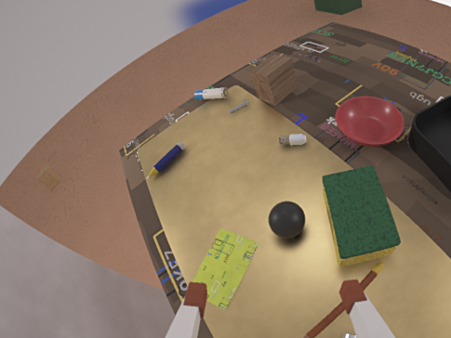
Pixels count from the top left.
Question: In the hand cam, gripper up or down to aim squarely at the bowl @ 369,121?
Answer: In the camera picture, the jaws need to travel toward the bowl @ 369,121 by going up.

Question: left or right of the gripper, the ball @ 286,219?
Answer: With the gripper as reference, the ball @ 286,219 sits to the right.

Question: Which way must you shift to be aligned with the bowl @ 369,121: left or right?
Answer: In this image, the bowl @ 369,121 sits on the gripper's right.

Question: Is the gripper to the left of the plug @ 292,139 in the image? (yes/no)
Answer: yes

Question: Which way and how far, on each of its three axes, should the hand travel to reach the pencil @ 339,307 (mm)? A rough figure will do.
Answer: To touch the pencil @ 339,307, the robot must shift its gripper 72 mm right, 83 mm down and 46 mm forward.

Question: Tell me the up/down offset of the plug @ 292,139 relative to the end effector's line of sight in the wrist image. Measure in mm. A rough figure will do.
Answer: The up/down offset of the plug @ 292,139 from the tool axis, in the end effector's frame, is 34 mm up.

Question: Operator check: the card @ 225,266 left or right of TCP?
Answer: The card @ 225,266 lies to the gripper's left.

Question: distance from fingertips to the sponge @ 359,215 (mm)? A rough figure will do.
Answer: Straight-line range from the fingertips to the sponge @ 359,215: 131 mm.

